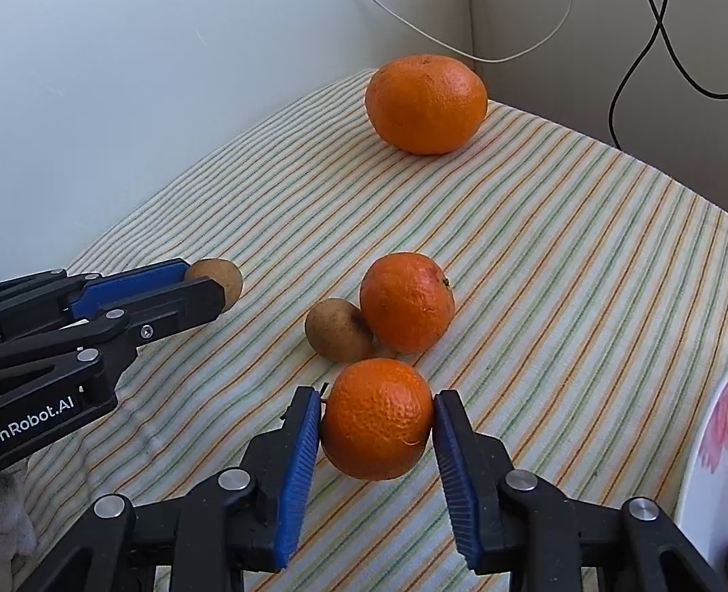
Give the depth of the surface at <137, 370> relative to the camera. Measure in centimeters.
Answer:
18.3 centimeters
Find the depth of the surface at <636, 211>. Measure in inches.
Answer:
7.2 inches
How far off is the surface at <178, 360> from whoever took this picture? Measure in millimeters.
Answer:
181 millimeters
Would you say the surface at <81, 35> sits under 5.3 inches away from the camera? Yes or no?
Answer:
no
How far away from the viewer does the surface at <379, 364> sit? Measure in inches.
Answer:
4.6 inches
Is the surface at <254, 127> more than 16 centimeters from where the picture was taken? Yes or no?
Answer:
yes
